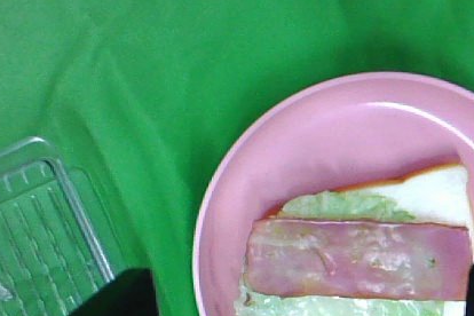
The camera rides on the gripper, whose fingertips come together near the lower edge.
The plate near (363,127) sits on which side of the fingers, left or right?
right

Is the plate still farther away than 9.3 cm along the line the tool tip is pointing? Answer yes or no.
yes

